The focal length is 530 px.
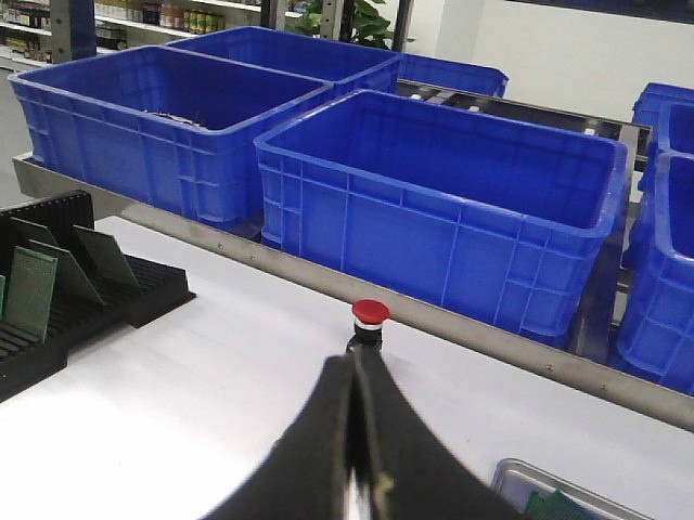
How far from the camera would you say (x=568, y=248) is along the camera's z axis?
21.31 inches

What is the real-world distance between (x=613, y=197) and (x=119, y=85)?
34.73 inches

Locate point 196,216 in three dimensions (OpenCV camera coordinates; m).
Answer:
(-0.216, -0.046, 0.786)

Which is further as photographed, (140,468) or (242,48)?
(242,48)

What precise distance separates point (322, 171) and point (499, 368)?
1.003 ft

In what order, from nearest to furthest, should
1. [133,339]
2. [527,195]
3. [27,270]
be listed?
[27,270] < [133,339] < [527,195]

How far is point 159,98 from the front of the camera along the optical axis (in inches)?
43.90

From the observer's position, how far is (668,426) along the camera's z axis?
549 millimetres

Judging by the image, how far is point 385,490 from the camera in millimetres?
68

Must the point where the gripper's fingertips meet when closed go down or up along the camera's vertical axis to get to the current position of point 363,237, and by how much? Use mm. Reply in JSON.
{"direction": "up", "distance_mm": 44}

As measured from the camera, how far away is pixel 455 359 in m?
0.612

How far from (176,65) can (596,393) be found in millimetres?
944

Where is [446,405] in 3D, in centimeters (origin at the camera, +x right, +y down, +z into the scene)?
(10.2, 15.8, 53.5)

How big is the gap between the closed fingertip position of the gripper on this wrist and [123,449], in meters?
0.390

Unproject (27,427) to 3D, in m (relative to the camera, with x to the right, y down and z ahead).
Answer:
(-0.260, 0.148, 0.443)

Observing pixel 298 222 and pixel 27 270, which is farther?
pixel 298 222

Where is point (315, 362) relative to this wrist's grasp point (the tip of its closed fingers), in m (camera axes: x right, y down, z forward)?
(-0.034, 0.091, 0.456)

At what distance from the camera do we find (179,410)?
48.3 centimetres

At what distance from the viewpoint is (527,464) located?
0.463 m

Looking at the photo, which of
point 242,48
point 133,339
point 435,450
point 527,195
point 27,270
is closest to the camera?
point 435,450

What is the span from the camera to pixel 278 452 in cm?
7.8

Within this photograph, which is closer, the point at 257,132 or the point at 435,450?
the point at 435,450

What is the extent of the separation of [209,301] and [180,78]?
2.020 feet

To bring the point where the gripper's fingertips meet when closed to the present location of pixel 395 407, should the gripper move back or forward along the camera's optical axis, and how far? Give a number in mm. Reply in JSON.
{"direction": "back", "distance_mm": 28}

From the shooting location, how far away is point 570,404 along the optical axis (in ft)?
1.847

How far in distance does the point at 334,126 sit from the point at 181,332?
16.39 inches

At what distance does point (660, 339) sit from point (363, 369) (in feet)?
1.792
